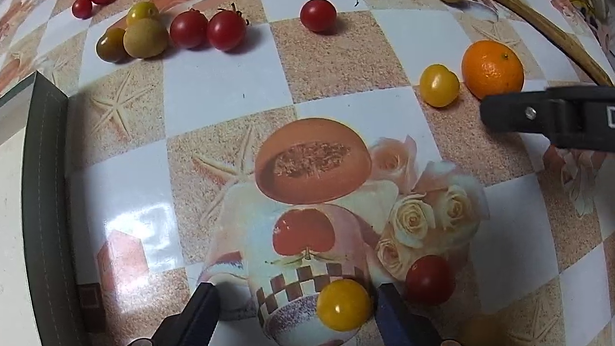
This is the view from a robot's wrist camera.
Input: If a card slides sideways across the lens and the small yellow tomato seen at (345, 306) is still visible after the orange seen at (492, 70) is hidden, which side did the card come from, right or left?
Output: right
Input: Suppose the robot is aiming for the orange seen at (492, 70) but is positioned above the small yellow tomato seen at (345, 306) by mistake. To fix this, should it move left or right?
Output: right
